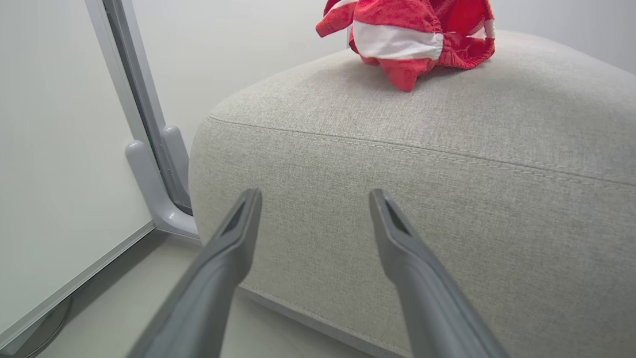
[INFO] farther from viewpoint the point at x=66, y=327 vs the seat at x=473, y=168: The point at x=66, y=327
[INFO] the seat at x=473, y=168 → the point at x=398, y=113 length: 78 mm
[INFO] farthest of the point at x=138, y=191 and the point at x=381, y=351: The point at x=138, y=191
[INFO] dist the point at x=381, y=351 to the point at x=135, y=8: 637 mm
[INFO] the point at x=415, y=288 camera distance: 68 mm
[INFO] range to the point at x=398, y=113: 243 mm
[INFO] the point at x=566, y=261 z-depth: 179 mm
